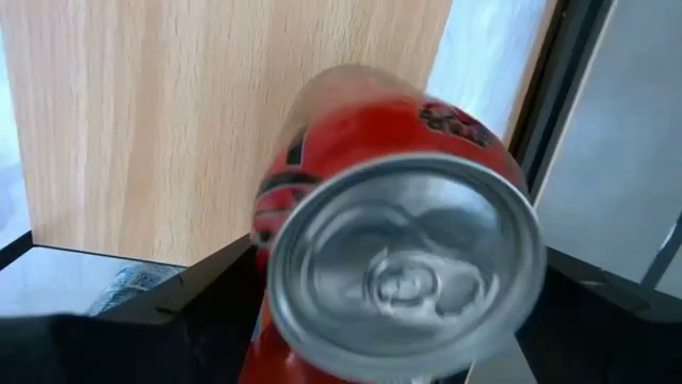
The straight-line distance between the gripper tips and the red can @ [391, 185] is 49 millimetres.
